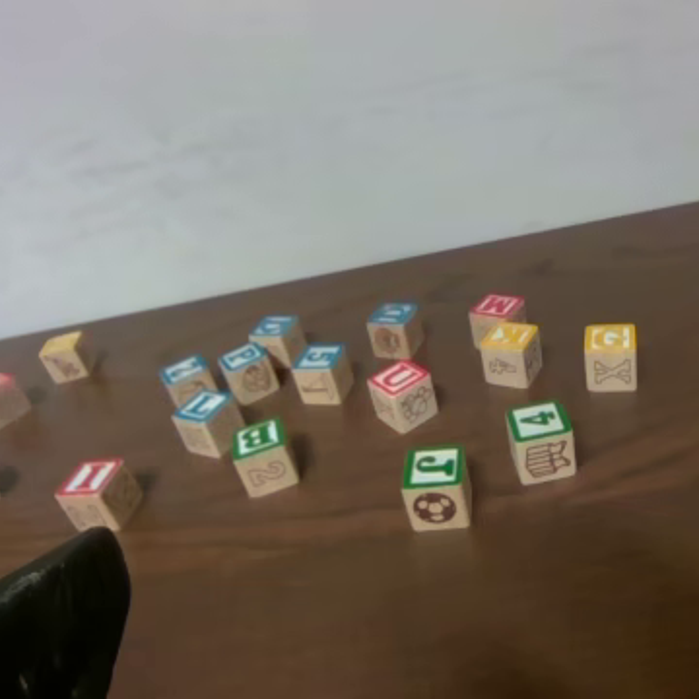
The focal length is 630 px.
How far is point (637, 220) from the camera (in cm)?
59.7
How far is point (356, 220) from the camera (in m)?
0.606
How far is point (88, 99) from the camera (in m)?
0.540
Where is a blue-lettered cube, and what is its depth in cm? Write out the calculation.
Pixel: (208, 418)
Endpoints: (196, 395), (224, 452)
Size in pixels = sqrt((224 - 196)**2 + (452 - 395)**2) = 64 px
Real size ~ 4.1 cm
Depth = focal length * real size / size in pixels = 630 * 4.1 / 64 = 40.4 cm
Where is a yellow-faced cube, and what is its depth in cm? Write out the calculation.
Pixel: (509, 342)
Endpoints: (511, 323), (511, 385)
Size in pixels = 385 - 323 = 62 px
Real size ~ 4.0 cm
Depth = focal length * real size / size in pixels = 630 * 4.0 / 62 = 40.6 cm
